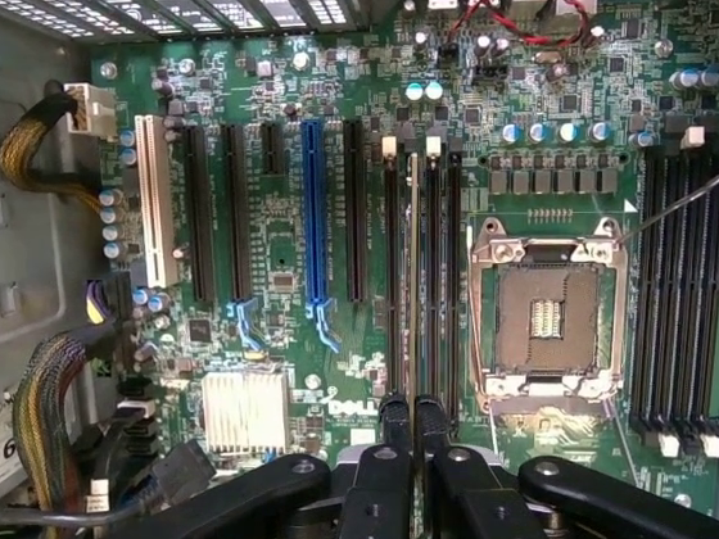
What depth would a depth sensor at the camera report for the open processor socket at (547, 318) (cm)? No need to be exact. Answer in JSON.
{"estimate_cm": 25}
how far away is the green motherboard at (279, 252) from the camera in this shot
Measure in cm. No need to be exact. Answer in JSON.
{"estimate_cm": 26}
How far is the green motherboard at (279, 252) away from the small finned heatsink at (244, 410) (cm)? No need to be exact. Answer in JSON.
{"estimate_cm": 9}
Depth estimate for pixel (566, 386), please. Measure in cm. No need to be exact. Answer in JSON.
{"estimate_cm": 26}
What is the Euclidean distance between pixel (438, 322) and pixel (268, 44) (cm)? No need to be exact. Answer in JSON.
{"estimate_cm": 16}
Along the viewing direction, how far away is the small finned heatsink at (244, 410) (cm)? No need to be exact. Answer in JSON.
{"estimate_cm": 27}
